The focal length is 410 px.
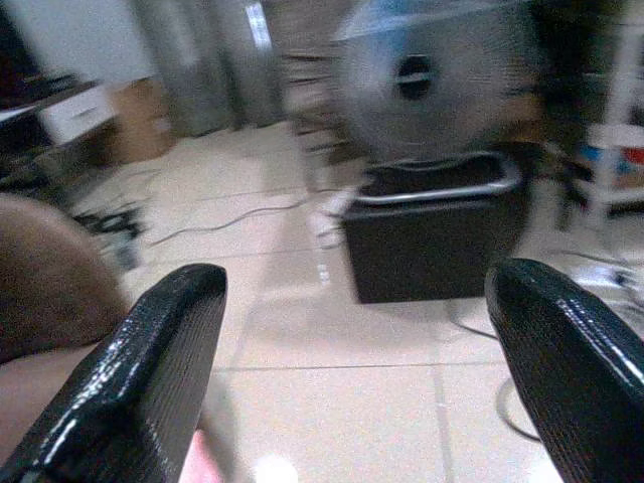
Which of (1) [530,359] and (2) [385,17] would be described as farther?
(2) [385,17]

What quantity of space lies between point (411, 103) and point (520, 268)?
3.137 ft

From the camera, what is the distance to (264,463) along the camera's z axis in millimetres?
919

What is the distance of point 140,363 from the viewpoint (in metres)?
0.062

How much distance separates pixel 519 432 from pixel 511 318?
0.934 m

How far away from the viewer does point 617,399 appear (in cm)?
6.0

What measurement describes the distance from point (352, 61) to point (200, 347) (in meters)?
1.021

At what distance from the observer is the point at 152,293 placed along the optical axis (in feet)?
0.260

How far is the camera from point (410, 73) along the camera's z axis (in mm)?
947

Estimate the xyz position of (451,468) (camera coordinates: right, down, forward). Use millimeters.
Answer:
(258, 458, 831)

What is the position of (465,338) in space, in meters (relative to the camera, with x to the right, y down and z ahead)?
(0.368, 0.251, 1.072)

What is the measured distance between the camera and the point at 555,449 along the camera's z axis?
7.4cm

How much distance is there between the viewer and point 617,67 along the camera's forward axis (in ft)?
3.434

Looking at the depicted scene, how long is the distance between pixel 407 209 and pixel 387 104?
26.2 centimetres

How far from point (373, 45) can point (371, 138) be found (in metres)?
0.218

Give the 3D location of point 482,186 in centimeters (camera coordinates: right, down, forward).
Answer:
(38.6, -13.5, 100.2)

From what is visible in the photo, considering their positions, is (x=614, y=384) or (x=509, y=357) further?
(x=509, y=357)

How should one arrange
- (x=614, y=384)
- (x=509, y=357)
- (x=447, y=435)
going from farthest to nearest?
(x=447, y=435), (x=509, y=357), (x=614, y=384)

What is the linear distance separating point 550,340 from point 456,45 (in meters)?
0.987

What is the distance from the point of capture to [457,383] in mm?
974

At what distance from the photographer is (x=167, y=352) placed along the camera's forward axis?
0.066 metres

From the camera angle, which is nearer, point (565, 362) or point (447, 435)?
point (565, 362)

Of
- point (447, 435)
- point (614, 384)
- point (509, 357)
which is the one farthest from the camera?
point (447, 435)
